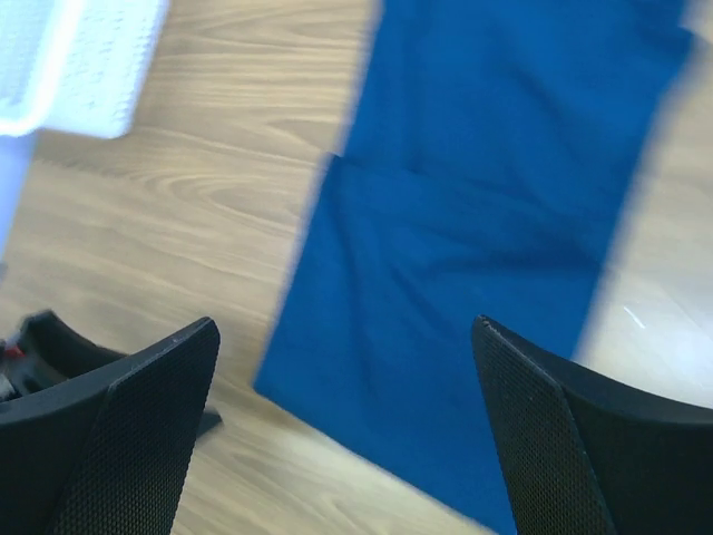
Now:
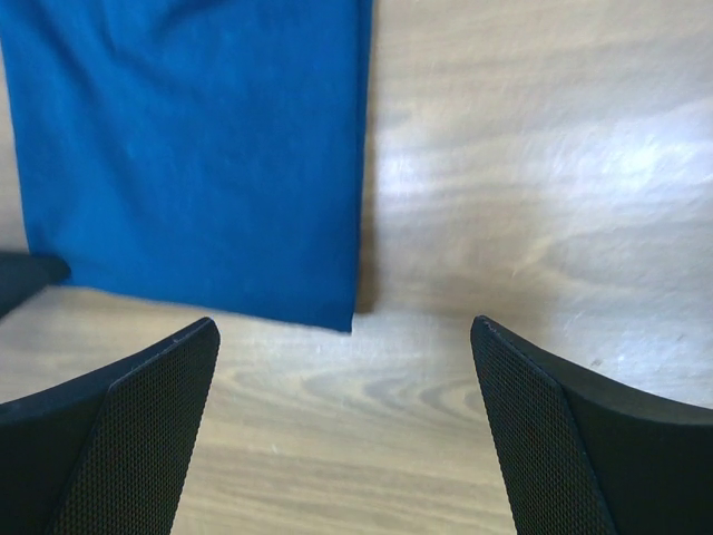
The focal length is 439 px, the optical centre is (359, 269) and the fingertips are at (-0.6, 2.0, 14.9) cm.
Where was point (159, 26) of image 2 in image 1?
[432, 266]
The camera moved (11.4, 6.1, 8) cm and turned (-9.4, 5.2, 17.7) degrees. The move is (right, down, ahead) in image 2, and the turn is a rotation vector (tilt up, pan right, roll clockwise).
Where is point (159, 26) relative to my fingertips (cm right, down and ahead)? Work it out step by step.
Same point in image 1: (432, 266)
Lens distortion: small
Corrected for the turn = (432, 266) rotated by (9.4, -5.2, -17.7) degrees = (378, 178)
Parallax in x = 378 - 159 = 219 px
Pixels from centre = 378 - 359 = 19 px
Depth = (focal length · move right - pixels from centre · move ahead) / parallax = (439 · 11.4 - 19 · 8) / 219 = (5004.6 - 152) / 219 = 4852.6 / 219 = 22.2 cm
Right of the camera ≈ -10.2 cm
Down from the camera ≈ -12.6 cm
Offset = (right, down, depth) - fingertips = (-10.2, -12.6, 22.2) - (-0.6, 2.0, 14.9) = (-9.6, -14.6, 7.3) cm
If I closed now, would that point be between the fingertips? no
